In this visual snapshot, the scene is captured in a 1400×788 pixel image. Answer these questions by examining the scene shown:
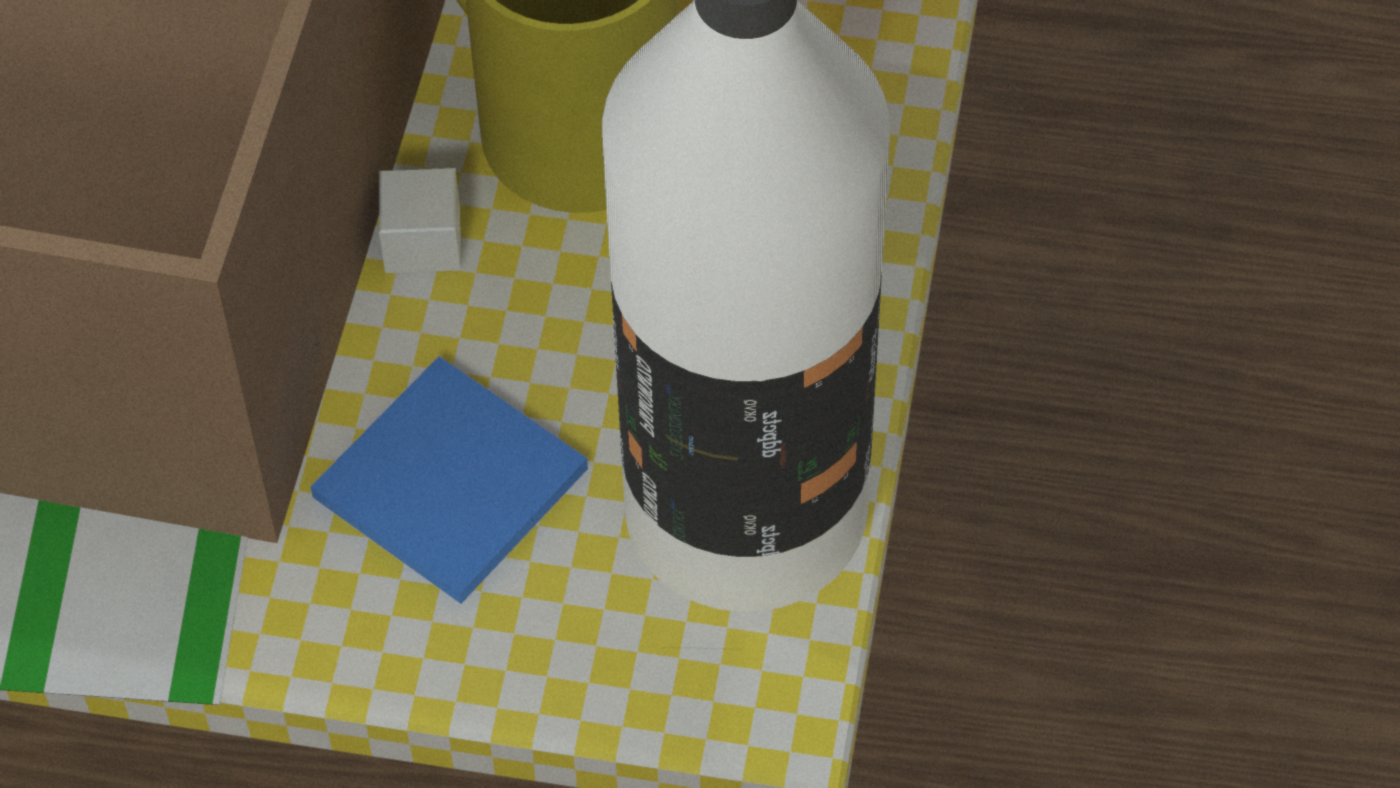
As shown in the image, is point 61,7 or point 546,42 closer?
point 546,42

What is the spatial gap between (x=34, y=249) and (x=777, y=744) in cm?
30.8

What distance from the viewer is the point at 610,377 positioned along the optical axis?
130.8 cm

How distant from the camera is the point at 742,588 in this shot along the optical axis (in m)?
1.242

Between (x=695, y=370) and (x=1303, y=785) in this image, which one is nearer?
(x=695, y=370)

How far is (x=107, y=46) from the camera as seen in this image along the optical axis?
138.8cm

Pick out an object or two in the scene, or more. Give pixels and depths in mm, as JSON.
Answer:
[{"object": "tile", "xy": [449, 479], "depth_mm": 1277}]

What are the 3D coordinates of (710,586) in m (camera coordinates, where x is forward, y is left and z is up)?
(1.244, -0.004, -0.068)

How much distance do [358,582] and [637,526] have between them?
0.103 m

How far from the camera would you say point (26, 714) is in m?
2.009

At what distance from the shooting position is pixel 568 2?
135.8cm

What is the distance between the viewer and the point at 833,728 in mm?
1232

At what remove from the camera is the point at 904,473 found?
2.085 m

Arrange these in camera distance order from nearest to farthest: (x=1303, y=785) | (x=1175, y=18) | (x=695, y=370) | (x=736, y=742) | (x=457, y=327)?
(x=695, y=370)
(x=736, y=742)
(x=457, y=327)
(x=1303, y=785)
(x=1175, y=18)

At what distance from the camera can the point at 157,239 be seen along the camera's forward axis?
1.340 metres

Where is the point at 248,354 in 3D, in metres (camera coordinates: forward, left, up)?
(1.184, 0.151, 0.013)

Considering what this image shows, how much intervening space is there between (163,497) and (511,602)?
5.11 inches

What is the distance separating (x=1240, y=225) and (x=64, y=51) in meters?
0.980
